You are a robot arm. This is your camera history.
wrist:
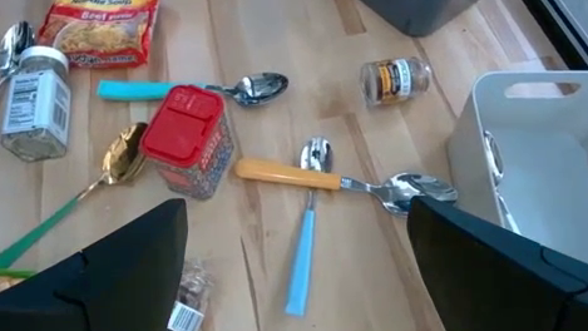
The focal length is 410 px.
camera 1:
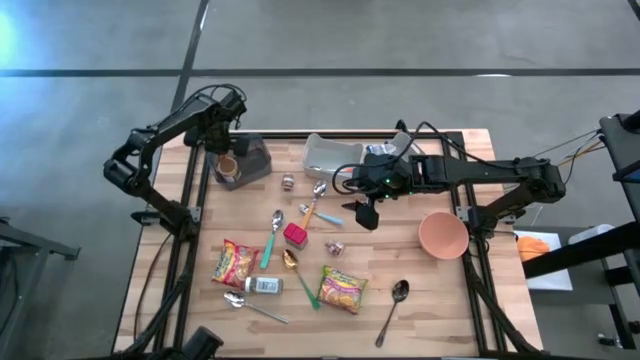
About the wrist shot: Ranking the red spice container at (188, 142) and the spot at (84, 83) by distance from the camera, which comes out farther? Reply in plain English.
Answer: Between the red spice container at (188, 142) and the spot at (84, 83), the more distant from the lens is the spot at (84, 83).
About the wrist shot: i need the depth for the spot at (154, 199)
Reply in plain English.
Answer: The spot at (154, 199) is at a depth of 14.4 in.
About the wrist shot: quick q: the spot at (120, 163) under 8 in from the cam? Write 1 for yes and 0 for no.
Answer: 0
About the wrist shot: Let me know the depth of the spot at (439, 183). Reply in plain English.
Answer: The spot at (439, 183) appears at a camera distance of 14.0 in.
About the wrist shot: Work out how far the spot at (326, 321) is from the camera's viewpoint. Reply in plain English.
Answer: The distance from the camera to the spot at (326, 321) is 12.8 in.
